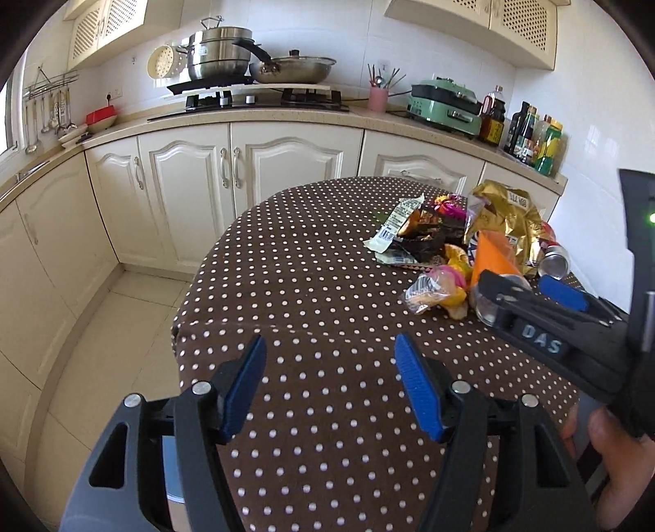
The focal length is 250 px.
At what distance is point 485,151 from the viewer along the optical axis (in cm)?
60.7

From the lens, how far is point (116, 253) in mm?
1005

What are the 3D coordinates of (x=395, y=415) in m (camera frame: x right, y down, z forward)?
(0.039, 0.086, 0.132)

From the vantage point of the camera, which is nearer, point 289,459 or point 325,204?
point 289,459

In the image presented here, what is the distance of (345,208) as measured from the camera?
32.6cm

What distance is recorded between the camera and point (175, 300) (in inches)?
40.47

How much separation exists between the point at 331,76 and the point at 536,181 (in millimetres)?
981

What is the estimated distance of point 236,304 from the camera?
0.616ft

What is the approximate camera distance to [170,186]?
0.762 metres

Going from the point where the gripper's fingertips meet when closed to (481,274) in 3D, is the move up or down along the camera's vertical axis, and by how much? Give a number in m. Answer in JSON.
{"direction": "up", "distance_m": 0.034}

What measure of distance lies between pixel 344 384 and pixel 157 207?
103.3 centimetres

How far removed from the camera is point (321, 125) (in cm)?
62.4

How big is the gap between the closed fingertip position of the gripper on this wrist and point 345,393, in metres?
0.041

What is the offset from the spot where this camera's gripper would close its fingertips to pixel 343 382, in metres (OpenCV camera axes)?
(0.008, 0.033, 0.017)

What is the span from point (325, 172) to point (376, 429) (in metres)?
0.719

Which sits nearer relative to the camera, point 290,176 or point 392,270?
point 392,270

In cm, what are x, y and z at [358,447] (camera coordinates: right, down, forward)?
(1.6, 9.8, 11.6)

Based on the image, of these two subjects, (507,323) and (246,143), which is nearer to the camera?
(507,323)

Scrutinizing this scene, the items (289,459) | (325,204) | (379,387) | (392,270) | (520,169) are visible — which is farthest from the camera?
(520,169)

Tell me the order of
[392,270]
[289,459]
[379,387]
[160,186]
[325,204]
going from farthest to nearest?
[160,186], [325,204], [392,270], [379,387], [289,459]

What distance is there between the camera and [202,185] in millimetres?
765

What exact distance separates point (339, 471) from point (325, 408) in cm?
4.0

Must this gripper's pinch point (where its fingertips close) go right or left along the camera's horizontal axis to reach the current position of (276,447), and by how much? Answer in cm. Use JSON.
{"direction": "left", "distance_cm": 3.0}

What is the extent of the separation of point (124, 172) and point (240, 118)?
583 millimetres

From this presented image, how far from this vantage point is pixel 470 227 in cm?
26.0

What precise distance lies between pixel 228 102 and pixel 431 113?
69.4 cm

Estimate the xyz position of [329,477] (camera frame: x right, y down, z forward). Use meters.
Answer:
(0.000, 0.109, 0.102)
